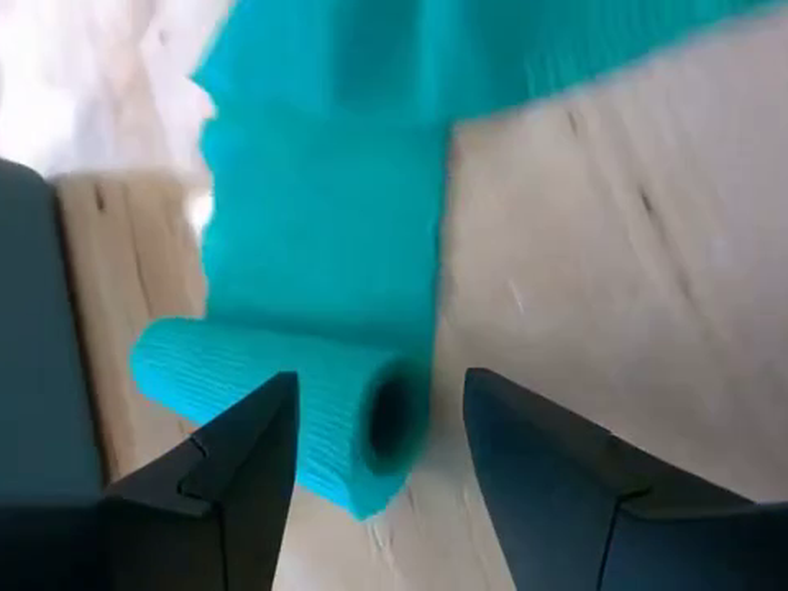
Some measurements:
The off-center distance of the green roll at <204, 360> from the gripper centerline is 2 in left.
